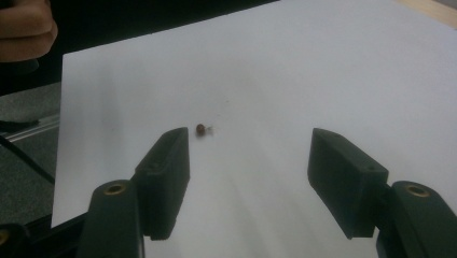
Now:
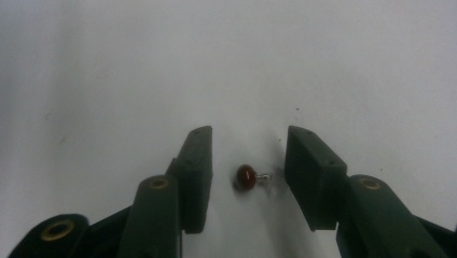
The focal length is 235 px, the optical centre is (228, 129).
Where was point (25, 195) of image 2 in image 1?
[97, 152]
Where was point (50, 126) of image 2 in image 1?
[104, 124]
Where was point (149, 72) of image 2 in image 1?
[152, 94]
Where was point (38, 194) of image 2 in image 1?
[103, 151]
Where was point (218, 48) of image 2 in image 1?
[187, 79]
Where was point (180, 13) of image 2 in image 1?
[166, 64]
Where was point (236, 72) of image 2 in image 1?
[197, 89]
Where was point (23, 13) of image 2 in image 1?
[80, 75]
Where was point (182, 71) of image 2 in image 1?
[169, 92]
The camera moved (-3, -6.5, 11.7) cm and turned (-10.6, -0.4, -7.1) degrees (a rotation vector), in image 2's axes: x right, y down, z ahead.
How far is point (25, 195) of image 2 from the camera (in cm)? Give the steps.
Same point in image 1: (97, 152)
Lens distortion: small
With the camera's turn undone = (97, 152) rotated by (10.6, 0.4, 7.1) degrees = (99, 92)
Parallax in y = 92 − 195 = -103 px
Pixels from centre = 92 − 129 = -37 px
Depth = (focal length × move down − pixels from centre × move ahead) ÷ parallax = (235 × (-6.5) − (-37) × 11.7) ÷ (-103) = (-1527.5 − (-432.9)) ÷ (-103) = -1094.6 ÷ (-103) = 10.6 cm
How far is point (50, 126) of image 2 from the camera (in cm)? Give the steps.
Same point in image 1: (104, 124)
Lens distortion: small
With the camera's turn undone = (104, 124) rotated by (10.6, 0.4, 7.1) degrees = (107, 64)
Parallax in y = 64 − 126 = -62 px
Pixels from centre = 64 − 129 = -65 px
Depth = (focal length × move down − pixels from centre × move ahead) ÷ parallax = (235 × (-6.5) − (-65) × 11.7) ÷ (-62) = (-1527.5 − (-760.5)) ÷ (-62) = -767 ÷ (-62) = 12.4 cm
